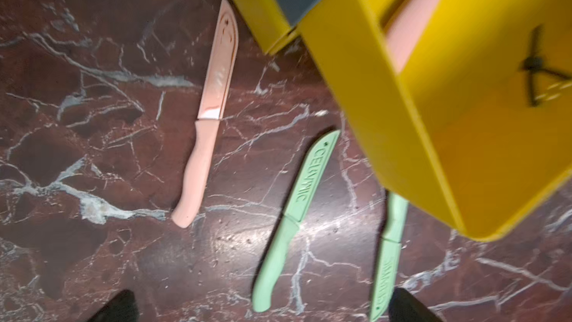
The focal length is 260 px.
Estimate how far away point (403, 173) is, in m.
0.12
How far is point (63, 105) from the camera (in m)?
0.19
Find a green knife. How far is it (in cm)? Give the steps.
Position in the image: (320, 151)
Edge pixels: (255, 311), (327, 133)
Apparent size = √((327 - 255)² + (311 - 133)²) = 192 px
Actual size ≈ 16.5 cm
Depth = focal length · actual size / apparent size = 260 · 16.5 / 192 = 22.3 cm
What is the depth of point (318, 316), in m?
0.26
